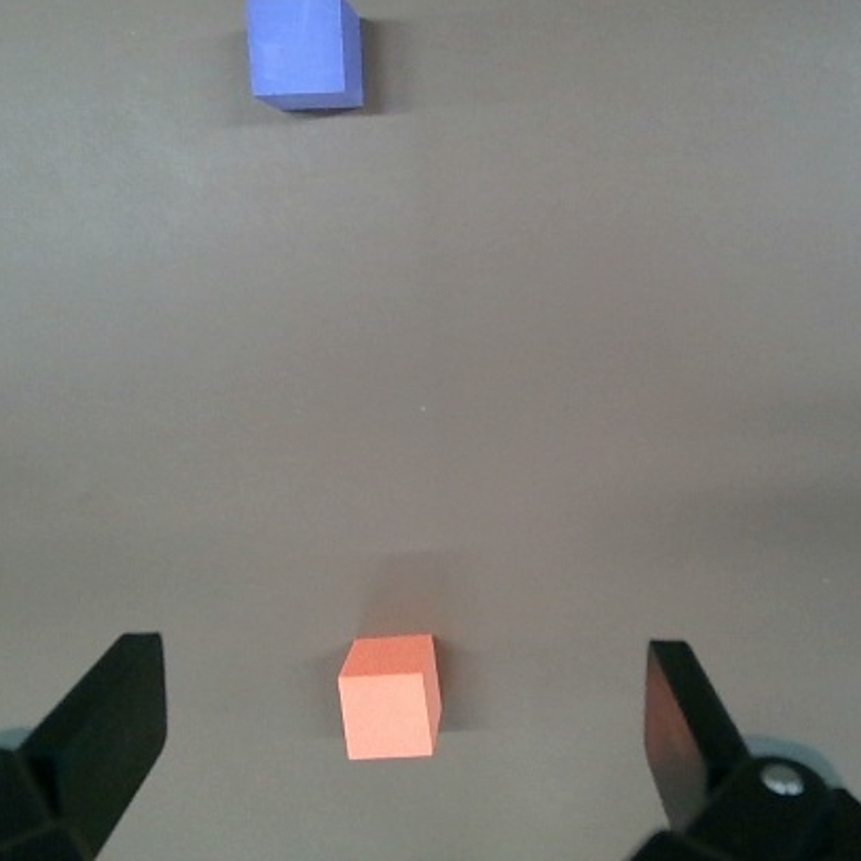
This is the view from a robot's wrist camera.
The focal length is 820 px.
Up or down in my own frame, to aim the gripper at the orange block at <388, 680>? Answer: For pointing at the orange block at <388, 680>, the required vertical shift in the end effector's frame is down.
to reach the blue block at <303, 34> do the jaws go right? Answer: No
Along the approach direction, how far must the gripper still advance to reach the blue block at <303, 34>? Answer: The fingertips would draw level with the blue block at <303, 34> after a forward move of 14.4 in.
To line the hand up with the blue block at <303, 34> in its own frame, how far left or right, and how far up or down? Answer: The in-plane displacement from the gripper axis to the blue block at <303, 34> amounts to 3.4 in to the left and 8.5 in up.
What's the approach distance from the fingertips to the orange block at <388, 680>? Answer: The gripper's remaining advance to be level with the orange block at <388, 680> is 15.0 in.
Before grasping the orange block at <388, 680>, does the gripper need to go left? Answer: Yes
